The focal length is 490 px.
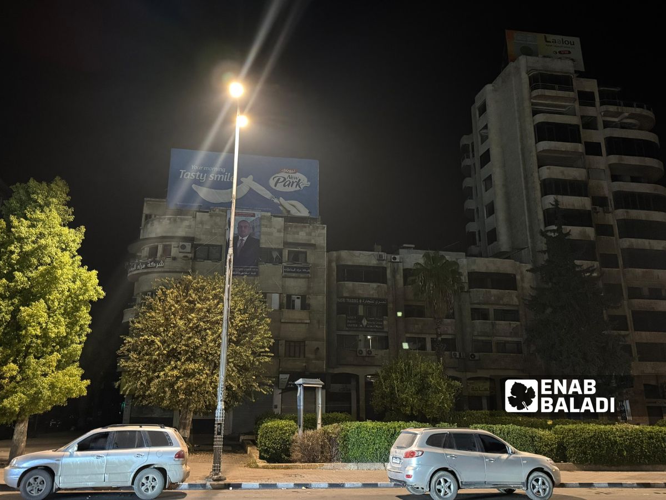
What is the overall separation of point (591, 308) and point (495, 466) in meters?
39.7

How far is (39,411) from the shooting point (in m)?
19.6

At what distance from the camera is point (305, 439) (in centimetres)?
2006

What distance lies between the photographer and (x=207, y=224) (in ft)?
165

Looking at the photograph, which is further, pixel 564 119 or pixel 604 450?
pixel 564 119

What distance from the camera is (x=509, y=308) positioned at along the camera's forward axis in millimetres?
54037

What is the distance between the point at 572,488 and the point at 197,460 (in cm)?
1604

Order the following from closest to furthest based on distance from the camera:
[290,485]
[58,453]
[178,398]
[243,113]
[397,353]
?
1. [58,453]
2. [290,485]
3. [243,113]
4. [178,398]
5. [397,353]

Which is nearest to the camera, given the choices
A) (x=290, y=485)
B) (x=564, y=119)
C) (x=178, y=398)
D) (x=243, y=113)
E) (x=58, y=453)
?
(x=58, y=453)

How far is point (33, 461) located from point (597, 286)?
54299 mm

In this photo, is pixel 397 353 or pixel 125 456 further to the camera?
pixel 397 353

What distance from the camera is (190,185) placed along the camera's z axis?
51.7 m

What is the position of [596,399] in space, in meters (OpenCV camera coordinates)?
(20.27, 11.53, 38.40)

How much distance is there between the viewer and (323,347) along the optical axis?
47.9m

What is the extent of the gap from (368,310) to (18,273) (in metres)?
36.2

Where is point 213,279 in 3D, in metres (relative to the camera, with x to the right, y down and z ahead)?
(-8.28, 2.02, 33.87)

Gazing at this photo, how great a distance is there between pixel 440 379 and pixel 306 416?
8.25 m

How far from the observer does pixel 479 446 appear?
44.7ft

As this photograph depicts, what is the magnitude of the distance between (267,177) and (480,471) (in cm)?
4358

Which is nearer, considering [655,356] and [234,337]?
[234,337]

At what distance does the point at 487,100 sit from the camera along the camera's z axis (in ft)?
225

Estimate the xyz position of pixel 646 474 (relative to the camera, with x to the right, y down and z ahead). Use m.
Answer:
(11.83, 8.47, 18.84)

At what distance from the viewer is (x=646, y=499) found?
44.8 feet
